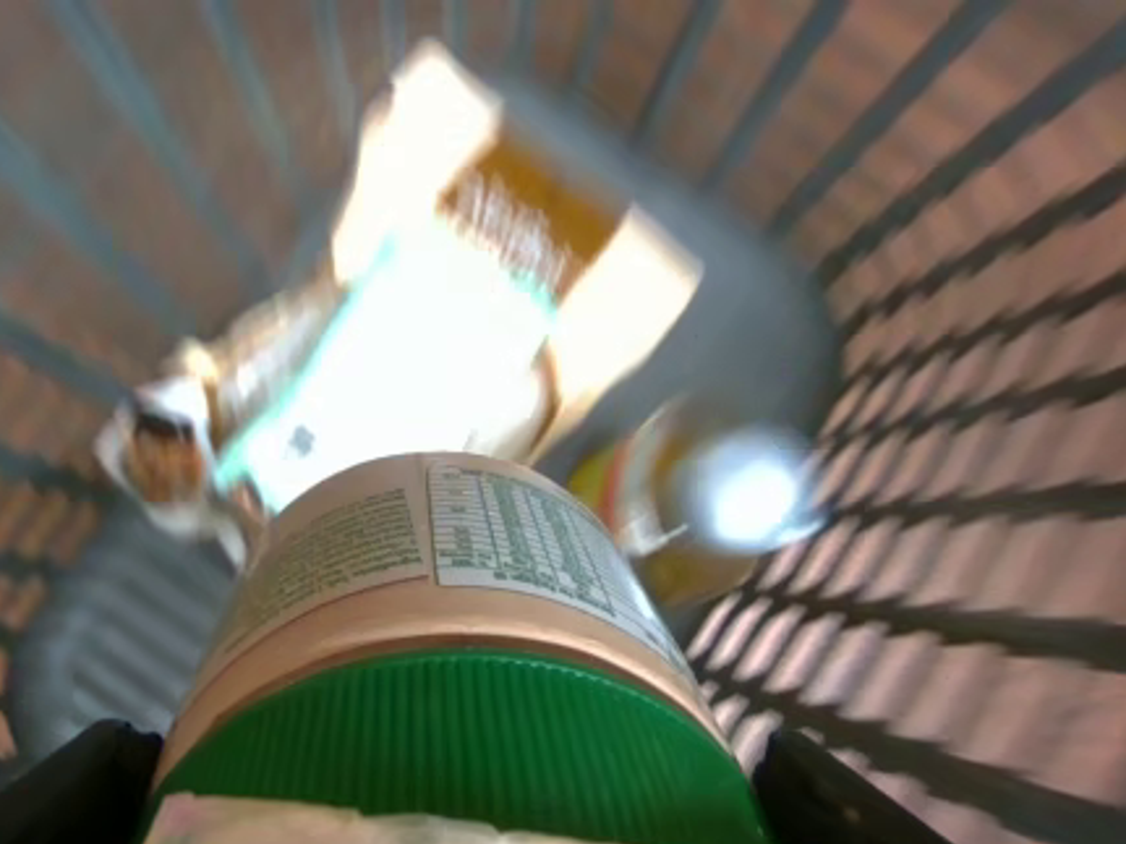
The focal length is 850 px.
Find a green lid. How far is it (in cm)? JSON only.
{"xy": [508, 740], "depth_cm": 7.6}
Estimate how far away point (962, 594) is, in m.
0.217
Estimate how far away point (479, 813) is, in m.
0.071
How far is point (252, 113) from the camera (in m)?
0.277
